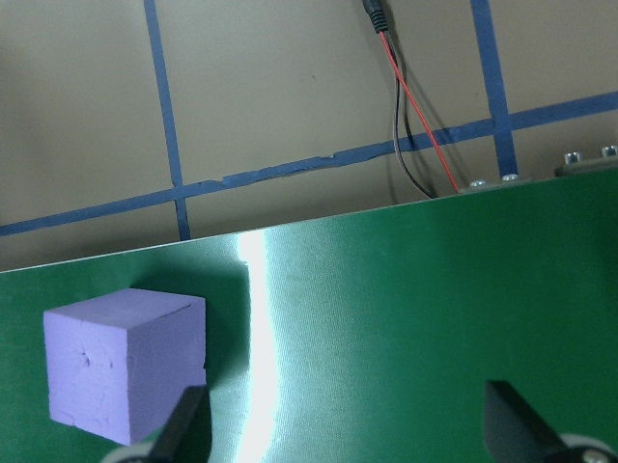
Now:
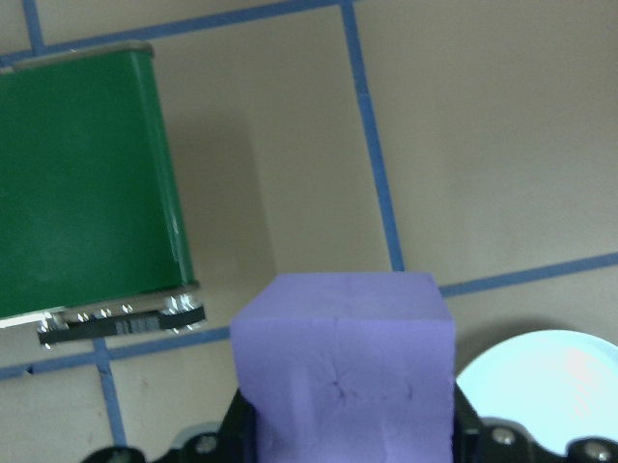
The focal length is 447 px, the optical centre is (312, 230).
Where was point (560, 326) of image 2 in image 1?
out of view
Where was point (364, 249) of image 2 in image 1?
out of view
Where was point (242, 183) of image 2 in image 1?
out of view
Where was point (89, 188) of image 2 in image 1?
out of view
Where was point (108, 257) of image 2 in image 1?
out of view
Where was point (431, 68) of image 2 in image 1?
out of view
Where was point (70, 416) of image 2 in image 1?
out of view
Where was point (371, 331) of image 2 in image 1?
moved
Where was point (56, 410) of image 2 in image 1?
out of view
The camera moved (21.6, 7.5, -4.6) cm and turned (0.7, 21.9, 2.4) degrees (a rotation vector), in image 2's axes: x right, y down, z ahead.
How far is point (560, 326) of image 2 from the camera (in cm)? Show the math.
Same point in image 1: out of view, so can't triangulate
Depth by eye ~ 35.4 cm
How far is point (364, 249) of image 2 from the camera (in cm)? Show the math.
Same point in image 1: out of view, so can't triangulate
Depth by eye ~ 35.0 cm
